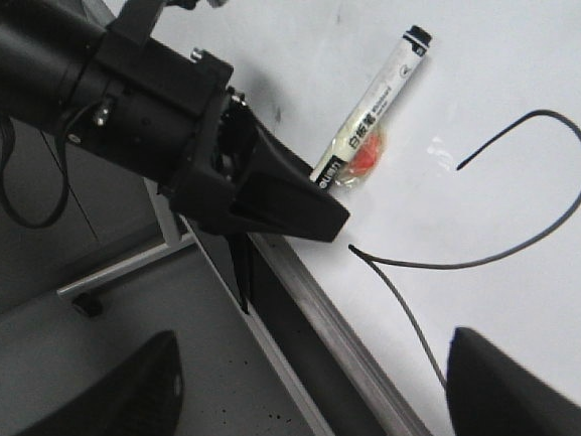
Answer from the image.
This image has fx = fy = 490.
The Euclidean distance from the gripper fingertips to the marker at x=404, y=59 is 7.7 in.
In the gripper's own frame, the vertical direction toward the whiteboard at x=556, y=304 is down.
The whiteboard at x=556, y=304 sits 8.9 in from the camera.
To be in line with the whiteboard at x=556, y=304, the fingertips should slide 4.2 in right.
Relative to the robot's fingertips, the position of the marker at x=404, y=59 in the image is higher.
